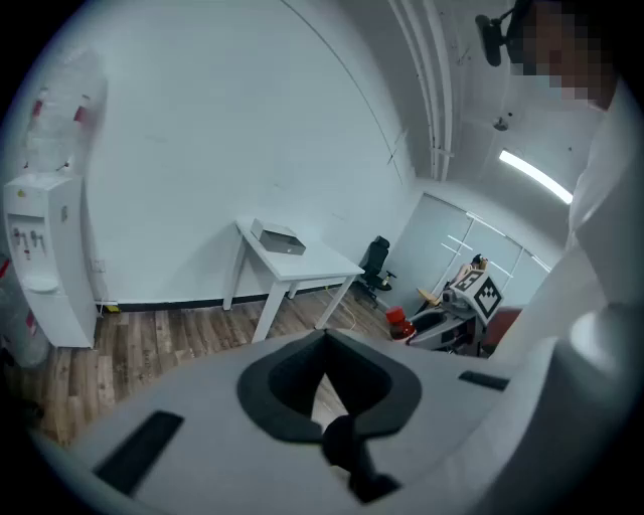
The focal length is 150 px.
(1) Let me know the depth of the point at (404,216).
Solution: 242.7 centimetres
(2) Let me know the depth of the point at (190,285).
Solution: 72.9 centimetres
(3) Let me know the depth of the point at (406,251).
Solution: 243.0 centimetres
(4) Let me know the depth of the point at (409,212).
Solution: 237.6 centimetres
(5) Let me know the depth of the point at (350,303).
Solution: 199.9 centimetres
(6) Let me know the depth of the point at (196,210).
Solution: 58.4 centimetres
